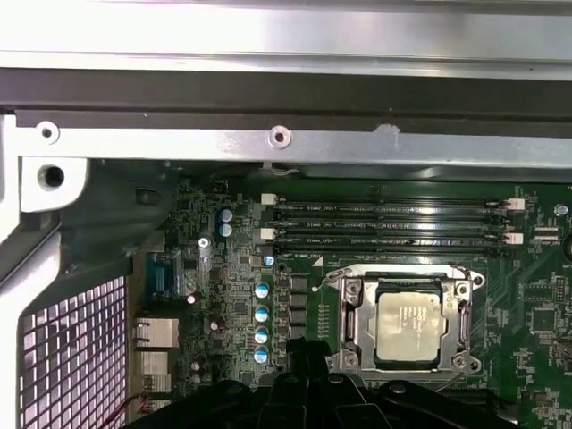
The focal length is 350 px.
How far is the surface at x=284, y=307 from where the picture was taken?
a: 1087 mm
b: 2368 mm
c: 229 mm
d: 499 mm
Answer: c: 229 mm
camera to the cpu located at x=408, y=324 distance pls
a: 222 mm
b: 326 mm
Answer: a: 222 mm
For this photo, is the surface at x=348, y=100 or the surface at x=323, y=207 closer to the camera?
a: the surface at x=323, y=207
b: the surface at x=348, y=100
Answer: b: the surface at x=348, y=100
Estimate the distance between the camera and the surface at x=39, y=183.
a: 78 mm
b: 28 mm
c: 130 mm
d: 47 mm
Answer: a: 78 mm
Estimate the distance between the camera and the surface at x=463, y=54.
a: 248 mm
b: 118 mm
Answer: a: 248 mm
